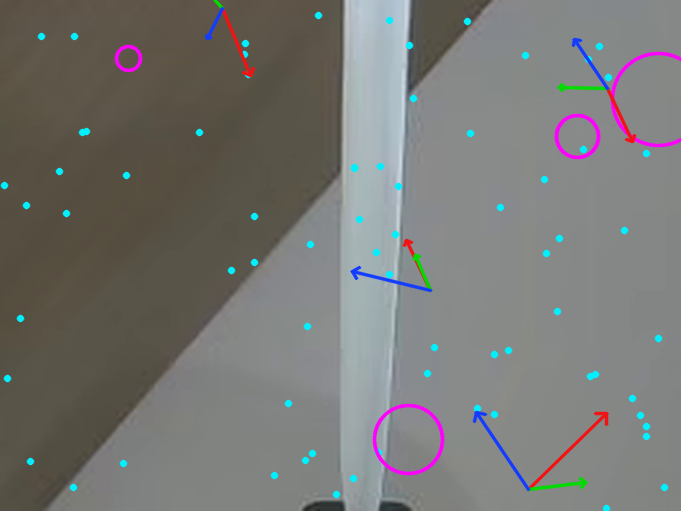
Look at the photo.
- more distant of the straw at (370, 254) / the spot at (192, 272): the spot at (192, 272)
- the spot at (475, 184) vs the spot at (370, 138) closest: the spot at (370, 138)
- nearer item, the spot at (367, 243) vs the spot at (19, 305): the spot at (367, 243)
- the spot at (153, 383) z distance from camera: 29 inches
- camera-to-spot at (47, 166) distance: 17 inches
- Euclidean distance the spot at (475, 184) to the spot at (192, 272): 8 inches
